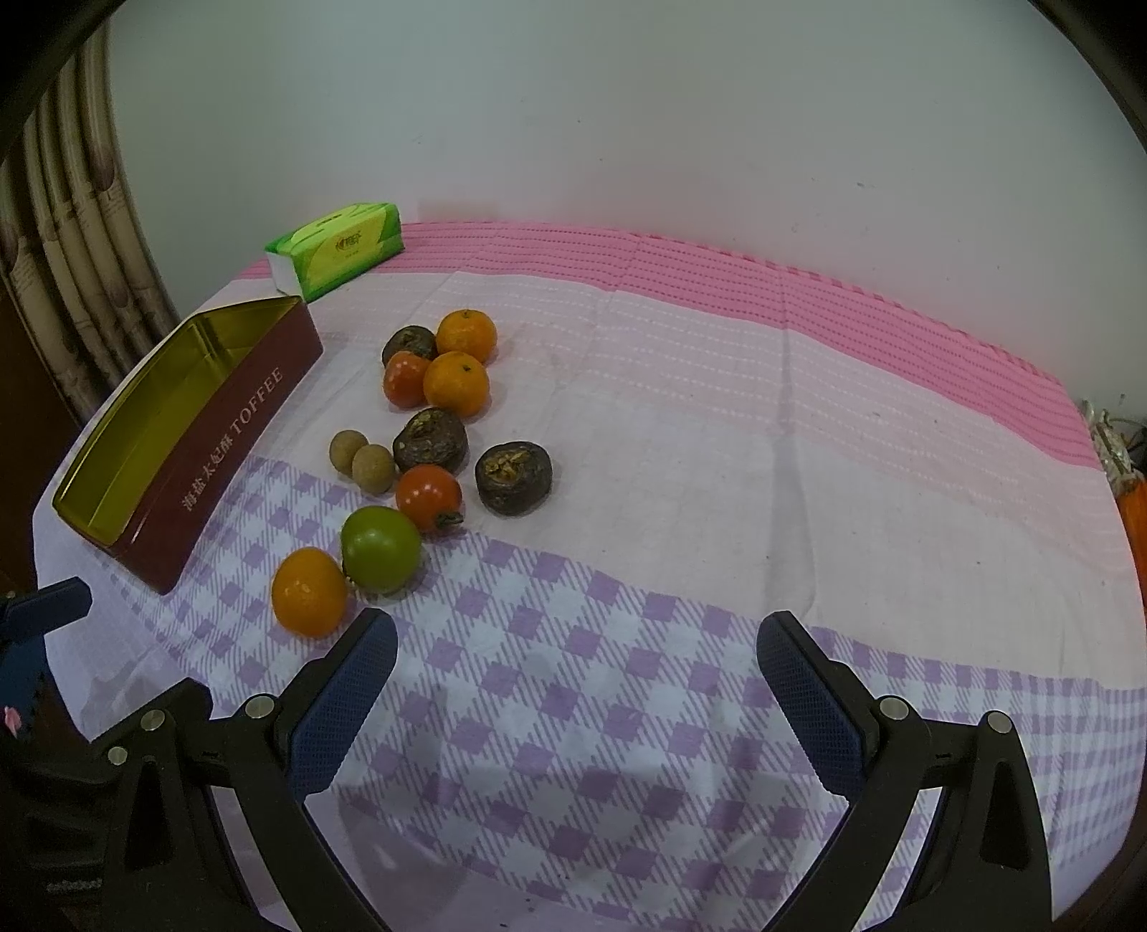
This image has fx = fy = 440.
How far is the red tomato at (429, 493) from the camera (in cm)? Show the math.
Physical span ≈ 3.1 cm
Opposite edges: (429, 464), (429, 532)
Span in pixels = 532 - 464 = 68 px
Depth = focal length · physical span / span in pixels = 440 · 3.1 / 68 = 20.1 cm
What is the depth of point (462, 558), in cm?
19.3
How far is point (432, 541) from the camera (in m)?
0.199
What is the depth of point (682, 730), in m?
0.147
